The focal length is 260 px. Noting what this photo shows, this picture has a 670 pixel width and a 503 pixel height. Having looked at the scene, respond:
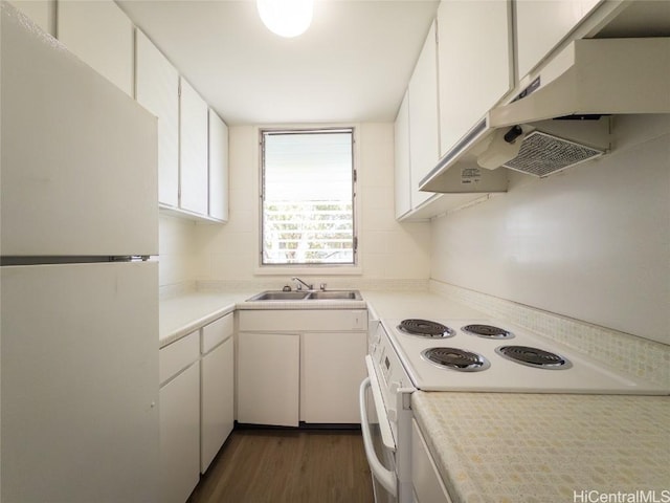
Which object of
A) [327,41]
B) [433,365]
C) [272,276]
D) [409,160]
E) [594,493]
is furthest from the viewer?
[272,276]

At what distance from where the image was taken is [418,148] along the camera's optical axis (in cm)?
155

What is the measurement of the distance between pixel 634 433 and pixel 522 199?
0.93 m

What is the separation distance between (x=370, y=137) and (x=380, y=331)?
1828 millimetres

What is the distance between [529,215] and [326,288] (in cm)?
157

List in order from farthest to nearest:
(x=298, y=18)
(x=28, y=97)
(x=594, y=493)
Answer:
(x=298, y=18)
(x=28, y=97)
(x=594, y=493)

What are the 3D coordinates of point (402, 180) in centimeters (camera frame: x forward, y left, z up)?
(200, -52, 54)

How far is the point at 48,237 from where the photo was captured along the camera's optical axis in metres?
0.53

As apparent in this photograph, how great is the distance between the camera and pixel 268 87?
1.80m

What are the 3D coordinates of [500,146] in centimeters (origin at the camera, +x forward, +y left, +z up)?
(81, -52, 33)

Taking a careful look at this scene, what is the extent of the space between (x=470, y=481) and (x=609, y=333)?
73 cm

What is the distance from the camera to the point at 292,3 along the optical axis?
3.51 ft

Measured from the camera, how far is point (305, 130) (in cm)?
237

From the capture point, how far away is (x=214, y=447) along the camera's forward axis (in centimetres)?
148

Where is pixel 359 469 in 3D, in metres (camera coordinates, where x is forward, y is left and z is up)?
(1.49, -0.14, -1.25)

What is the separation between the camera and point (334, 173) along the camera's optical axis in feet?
7.86

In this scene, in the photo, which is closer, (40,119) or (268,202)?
(40,119)

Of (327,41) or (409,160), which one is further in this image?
(409,160)

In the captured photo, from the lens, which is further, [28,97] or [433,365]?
[433,365]

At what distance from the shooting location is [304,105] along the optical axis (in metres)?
2.02

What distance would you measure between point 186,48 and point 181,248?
4.59ft

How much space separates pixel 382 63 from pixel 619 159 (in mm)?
1332

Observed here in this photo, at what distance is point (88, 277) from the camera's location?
0.61 m
